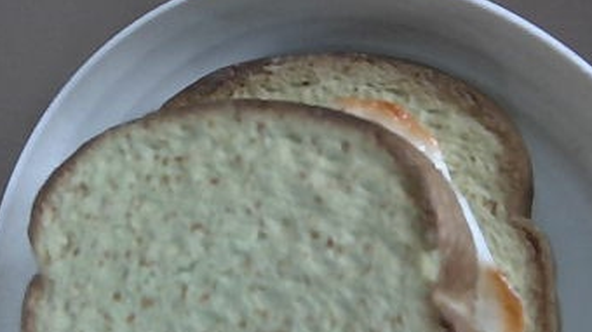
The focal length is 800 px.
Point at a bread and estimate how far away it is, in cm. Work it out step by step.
Pixel: (251, 329)
Opposite edges: (25, 305), (476, 305)
Apparent span = 476 − 25 = 451 px
Real span ≈ 9.8 cm
Distance from the camera = focal length × real span ÷ apparent span = 800 × 9.8 ÷ 451 = 17.4 cm
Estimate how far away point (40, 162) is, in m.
0.23
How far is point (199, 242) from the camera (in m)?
0.16
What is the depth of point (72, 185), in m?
0.18
